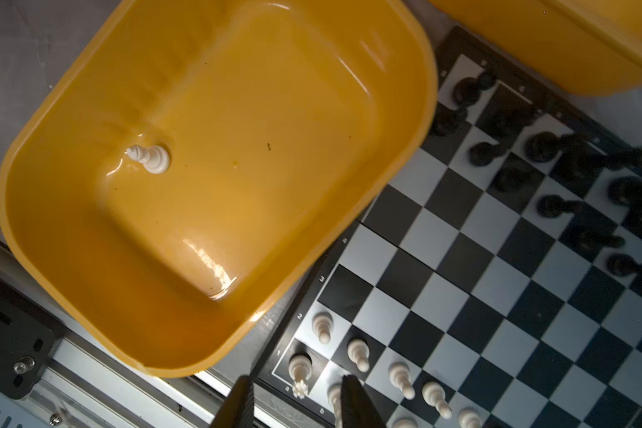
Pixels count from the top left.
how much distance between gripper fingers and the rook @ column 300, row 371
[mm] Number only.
120

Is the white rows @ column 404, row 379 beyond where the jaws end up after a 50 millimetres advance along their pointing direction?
yes

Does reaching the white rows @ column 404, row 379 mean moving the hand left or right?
right

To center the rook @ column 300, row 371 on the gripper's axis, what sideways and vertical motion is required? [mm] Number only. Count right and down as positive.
(4, 91)

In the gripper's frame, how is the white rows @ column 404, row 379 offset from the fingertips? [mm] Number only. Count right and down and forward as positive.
(80, 95, 73)

